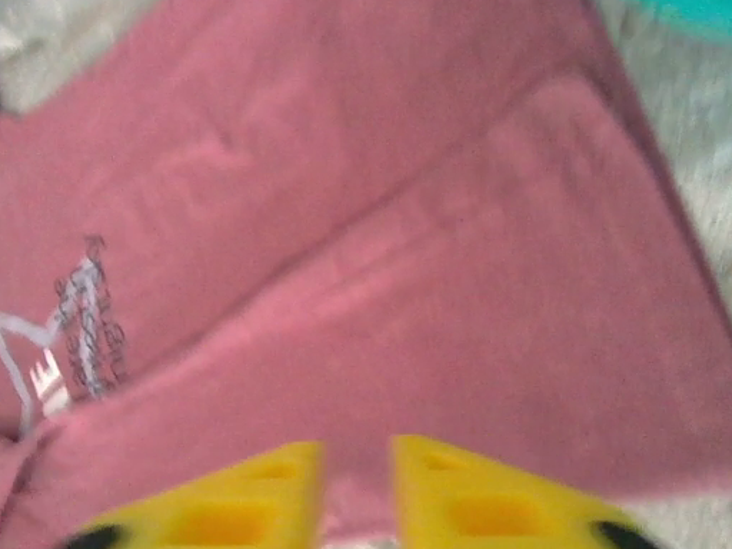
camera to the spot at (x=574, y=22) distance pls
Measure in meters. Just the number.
0.207
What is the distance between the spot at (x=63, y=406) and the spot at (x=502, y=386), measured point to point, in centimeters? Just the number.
30.2
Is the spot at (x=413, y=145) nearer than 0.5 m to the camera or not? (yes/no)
Yes
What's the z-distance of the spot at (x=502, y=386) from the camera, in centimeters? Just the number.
22.3
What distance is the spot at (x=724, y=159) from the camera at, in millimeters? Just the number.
185
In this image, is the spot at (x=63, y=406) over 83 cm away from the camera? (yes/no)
No
